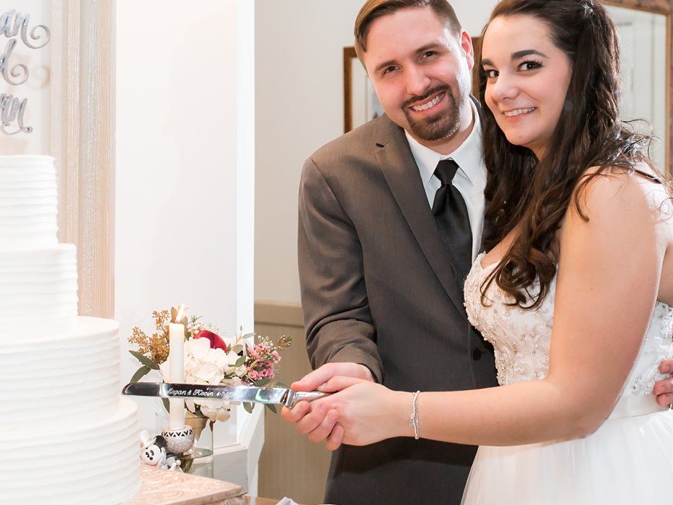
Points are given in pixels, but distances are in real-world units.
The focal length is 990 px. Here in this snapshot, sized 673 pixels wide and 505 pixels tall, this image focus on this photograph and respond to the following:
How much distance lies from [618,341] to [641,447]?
320 millimetres

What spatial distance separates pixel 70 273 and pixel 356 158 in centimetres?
127

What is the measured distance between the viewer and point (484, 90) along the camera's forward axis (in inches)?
93.6

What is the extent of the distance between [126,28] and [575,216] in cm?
148

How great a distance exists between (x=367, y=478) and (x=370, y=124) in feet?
3.31

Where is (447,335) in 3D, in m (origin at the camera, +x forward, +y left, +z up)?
(2.59, -0.29, -0.21)

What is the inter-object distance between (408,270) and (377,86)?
0.52 m

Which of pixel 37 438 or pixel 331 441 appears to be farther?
pixel 331 441

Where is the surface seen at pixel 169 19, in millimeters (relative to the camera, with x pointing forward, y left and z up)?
(2899, 494, 689)

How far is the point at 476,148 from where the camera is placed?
273 centimetres

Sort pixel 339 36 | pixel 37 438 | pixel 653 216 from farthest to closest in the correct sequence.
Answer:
pixel 339 36 > pixel 653 216 > pixel 37 438

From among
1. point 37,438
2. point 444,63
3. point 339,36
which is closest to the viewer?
point 37,438

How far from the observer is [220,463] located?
2.99 meters

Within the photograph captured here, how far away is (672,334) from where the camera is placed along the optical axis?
88.6 inches

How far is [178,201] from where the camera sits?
2956 mm

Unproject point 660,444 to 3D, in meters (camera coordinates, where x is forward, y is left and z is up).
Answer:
(2.09, -0.66, -0.40)

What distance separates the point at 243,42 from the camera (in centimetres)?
309

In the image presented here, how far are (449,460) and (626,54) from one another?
3214mm

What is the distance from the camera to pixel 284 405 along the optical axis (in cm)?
215

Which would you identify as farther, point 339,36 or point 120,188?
point 339,36

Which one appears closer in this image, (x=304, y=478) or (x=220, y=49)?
(x=220, y=49)

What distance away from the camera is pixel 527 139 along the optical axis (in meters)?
2.11

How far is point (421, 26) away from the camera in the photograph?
104 inches
